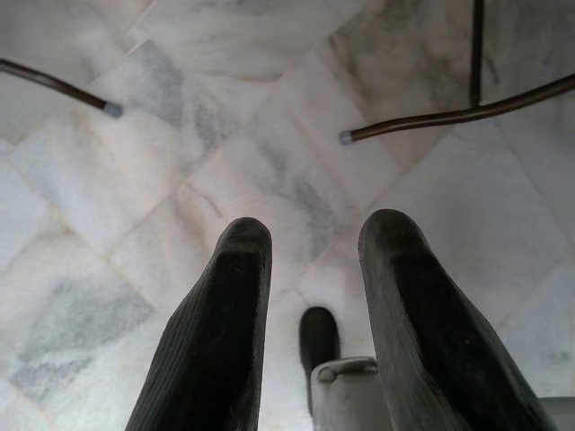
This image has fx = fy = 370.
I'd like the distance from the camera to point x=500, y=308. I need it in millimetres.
It's 671 millimetres away.

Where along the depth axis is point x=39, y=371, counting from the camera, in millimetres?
Point x=39, y=371 sits about 623 millimetres away.

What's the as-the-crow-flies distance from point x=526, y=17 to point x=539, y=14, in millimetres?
Around 35 millimetres.

